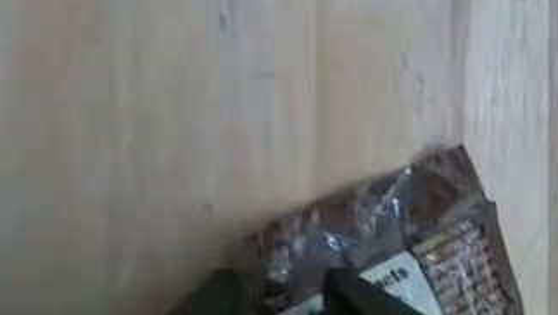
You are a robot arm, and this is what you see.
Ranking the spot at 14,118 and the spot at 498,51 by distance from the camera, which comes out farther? spot at 498,51
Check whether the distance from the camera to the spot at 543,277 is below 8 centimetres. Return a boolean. False
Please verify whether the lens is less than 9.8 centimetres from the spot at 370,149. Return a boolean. False
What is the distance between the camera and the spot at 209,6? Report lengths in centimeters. 10.0
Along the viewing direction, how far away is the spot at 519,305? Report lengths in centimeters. 13.5
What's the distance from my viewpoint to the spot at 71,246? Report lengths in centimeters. 8.5
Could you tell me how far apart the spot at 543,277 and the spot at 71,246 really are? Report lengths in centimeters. 15.2
